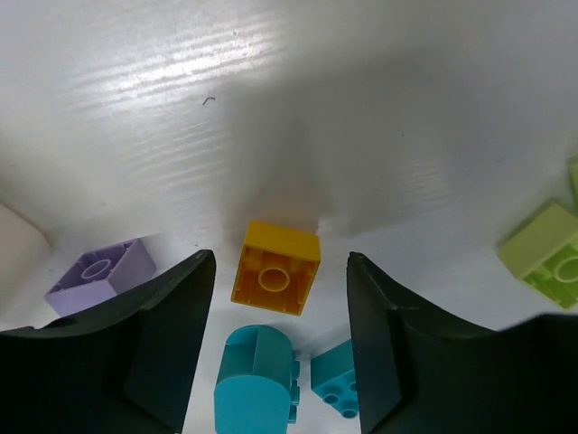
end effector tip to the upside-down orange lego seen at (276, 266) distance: 0.005 m
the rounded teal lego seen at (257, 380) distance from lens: 0.166 m
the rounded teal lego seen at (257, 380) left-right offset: left: 0.008 m
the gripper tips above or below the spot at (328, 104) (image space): below
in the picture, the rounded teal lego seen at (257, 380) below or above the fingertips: below
